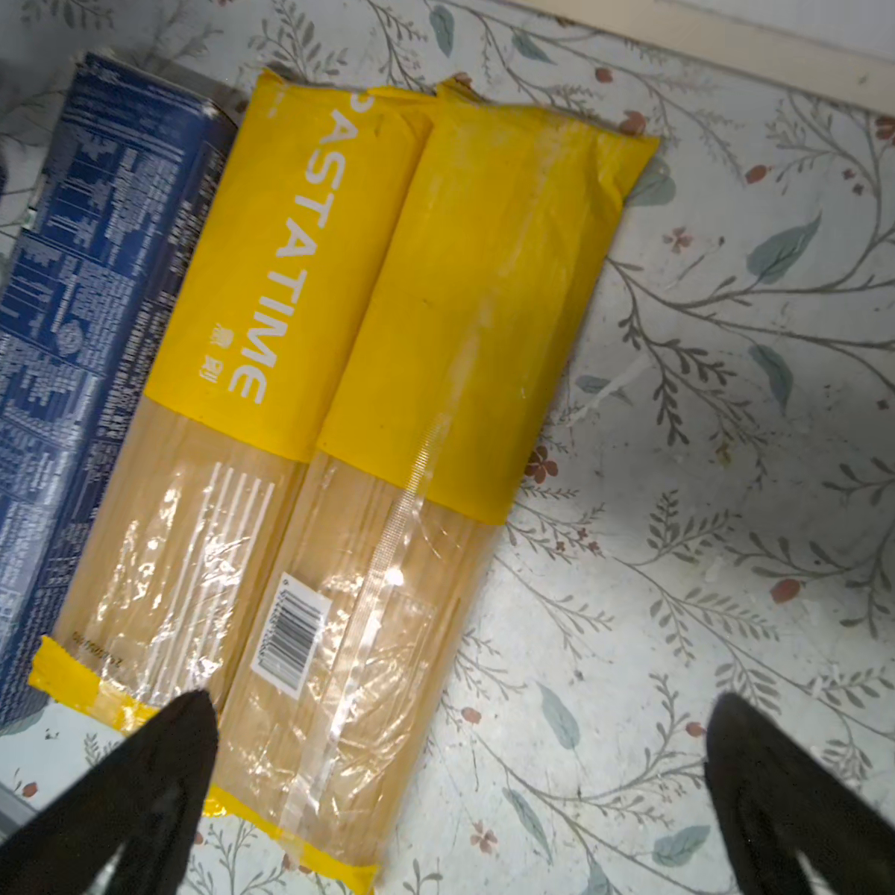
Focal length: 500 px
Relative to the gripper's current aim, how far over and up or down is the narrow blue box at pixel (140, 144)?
left by 0.135 meters, then up by 0.097 meters
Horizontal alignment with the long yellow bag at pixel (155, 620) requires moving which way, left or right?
left
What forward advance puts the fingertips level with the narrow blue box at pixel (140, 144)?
roughly 0.170 meters
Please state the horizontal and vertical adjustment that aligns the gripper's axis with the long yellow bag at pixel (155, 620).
left by 0.127 meters, then down by 0.065 meters
